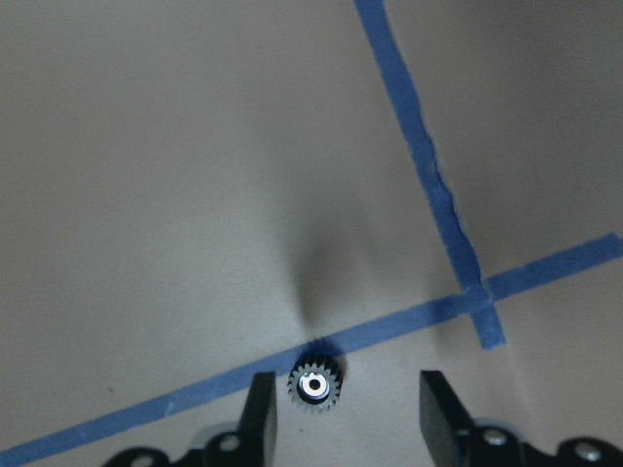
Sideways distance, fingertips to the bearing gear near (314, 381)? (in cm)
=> left 1.1
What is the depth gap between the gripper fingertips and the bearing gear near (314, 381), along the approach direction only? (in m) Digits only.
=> 0.024
